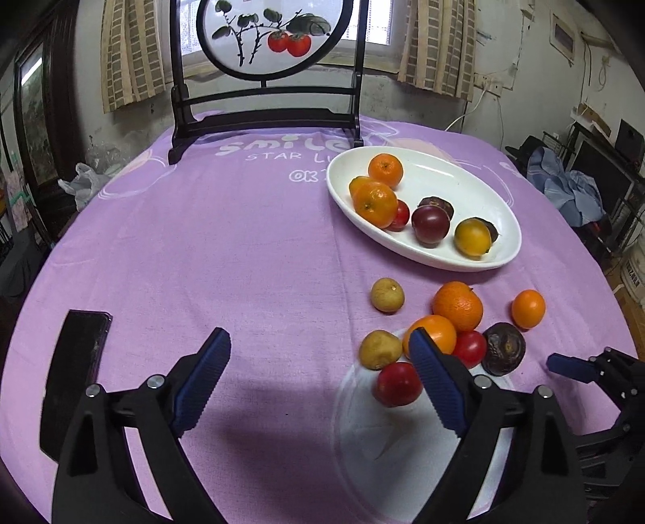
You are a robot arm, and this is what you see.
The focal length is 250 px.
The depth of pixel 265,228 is 25.0 centimeters.
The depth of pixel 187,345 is 16.1 centimeters.
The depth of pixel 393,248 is 20.9 centimeters.
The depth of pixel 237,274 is 20.9 centimeters.
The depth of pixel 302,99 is 89.5 centimeters.
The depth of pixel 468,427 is 5.3 centimeters.
